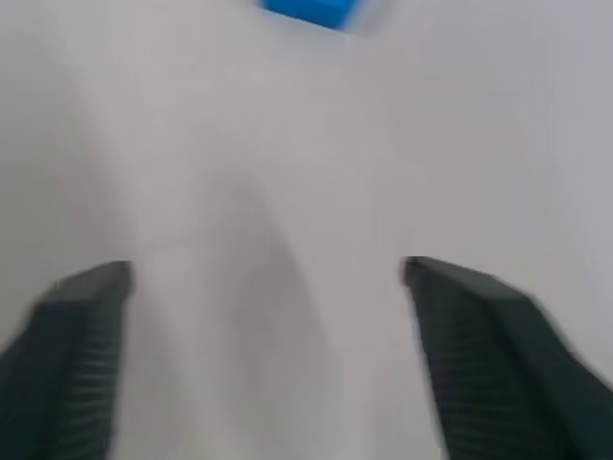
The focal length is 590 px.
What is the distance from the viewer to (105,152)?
0.541 ft

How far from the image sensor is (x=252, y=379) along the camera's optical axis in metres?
0.128

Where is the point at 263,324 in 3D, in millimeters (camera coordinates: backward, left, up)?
(-137, 10, -22)

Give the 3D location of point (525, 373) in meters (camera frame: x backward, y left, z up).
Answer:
(-0.068, -0.024, -0.016)

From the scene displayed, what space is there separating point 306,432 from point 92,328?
65 mm

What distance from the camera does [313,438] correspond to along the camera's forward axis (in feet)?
0.398

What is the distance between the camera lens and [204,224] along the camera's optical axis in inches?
6.07

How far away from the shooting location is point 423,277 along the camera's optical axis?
0.321ft

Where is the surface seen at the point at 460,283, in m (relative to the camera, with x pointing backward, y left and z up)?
(-0.084, -0.021, -0.007)

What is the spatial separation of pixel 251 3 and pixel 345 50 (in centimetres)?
4.0

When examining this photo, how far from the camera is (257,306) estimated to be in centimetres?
14.0

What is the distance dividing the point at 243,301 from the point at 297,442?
3.6 centimetres

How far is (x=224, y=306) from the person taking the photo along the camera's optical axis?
140 mm

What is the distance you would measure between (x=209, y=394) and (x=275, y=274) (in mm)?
34

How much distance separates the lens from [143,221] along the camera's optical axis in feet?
0.501

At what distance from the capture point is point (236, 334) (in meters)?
0.135
